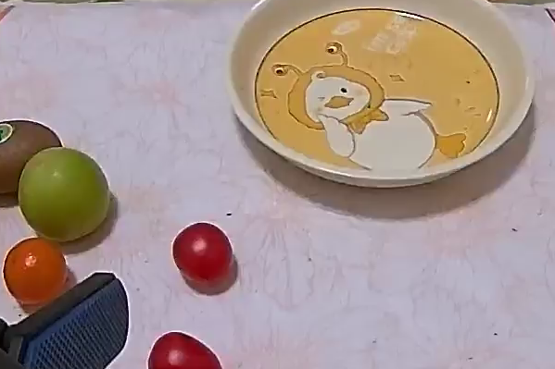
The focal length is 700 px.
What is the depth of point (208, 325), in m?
0.349
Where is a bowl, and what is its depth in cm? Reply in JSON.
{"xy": [371, 76], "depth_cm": 47.2}
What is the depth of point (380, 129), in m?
0.439
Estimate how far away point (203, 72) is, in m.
0.482
